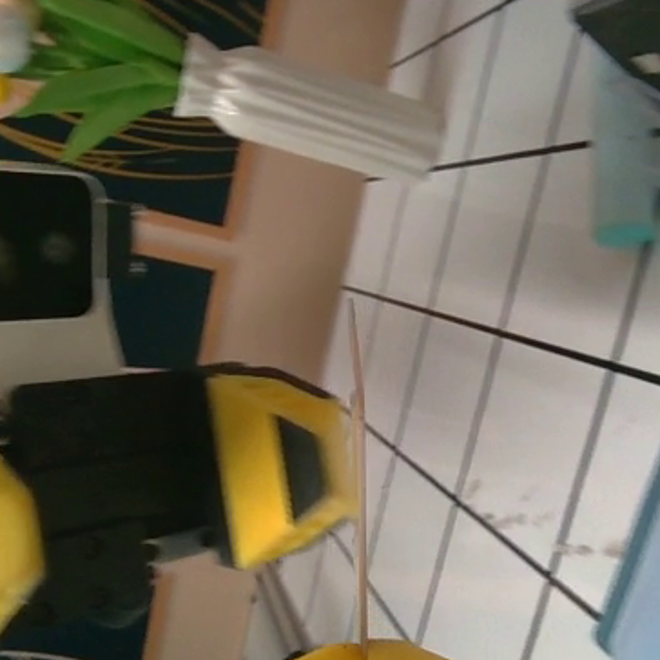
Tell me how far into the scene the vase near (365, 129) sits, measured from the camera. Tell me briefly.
The depth is 0.493 meters.
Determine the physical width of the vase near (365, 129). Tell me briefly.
Just about 0.054 meters.
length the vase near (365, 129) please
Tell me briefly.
About 0.183 meters, I think.
